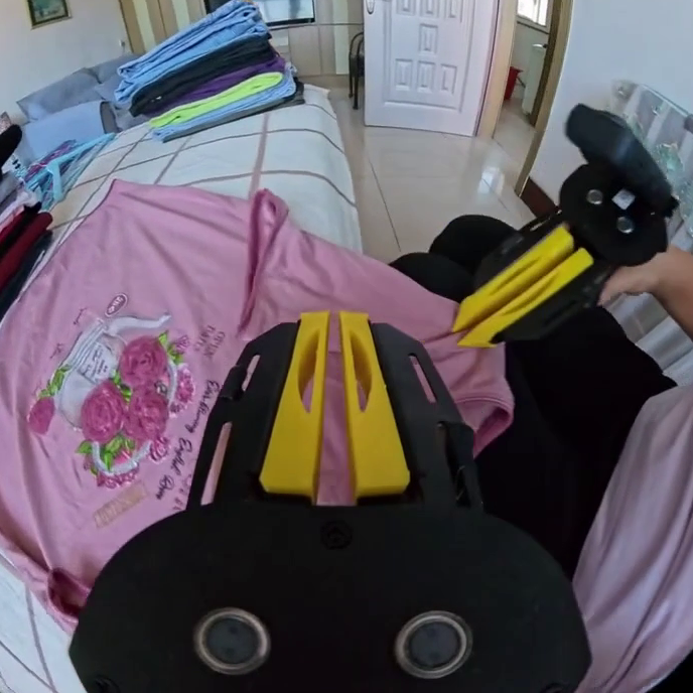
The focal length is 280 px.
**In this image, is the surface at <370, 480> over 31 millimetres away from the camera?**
yep

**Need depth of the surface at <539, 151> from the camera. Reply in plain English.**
Roughly 1085 millimetres.

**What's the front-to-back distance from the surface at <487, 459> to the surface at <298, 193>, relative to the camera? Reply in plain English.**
I'd say 131 millimetres.

